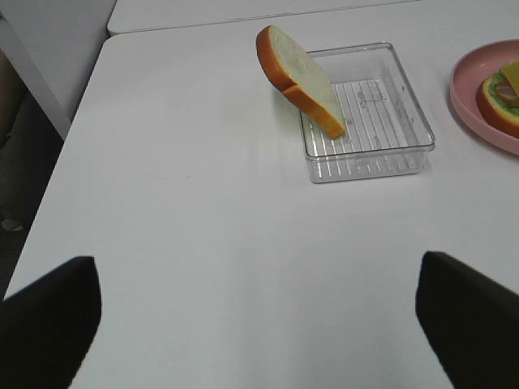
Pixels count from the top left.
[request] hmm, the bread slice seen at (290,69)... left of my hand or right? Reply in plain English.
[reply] Right, as far as I can tell.
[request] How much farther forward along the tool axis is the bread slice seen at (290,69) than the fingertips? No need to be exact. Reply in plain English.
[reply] 344 mm or so.
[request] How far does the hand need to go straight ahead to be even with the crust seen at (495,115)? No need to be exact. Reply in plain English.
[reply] 349 mm or so.
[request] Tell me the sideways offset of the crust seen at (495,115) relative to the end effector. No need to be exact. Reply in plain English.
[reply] Estimate: 274 mm right.
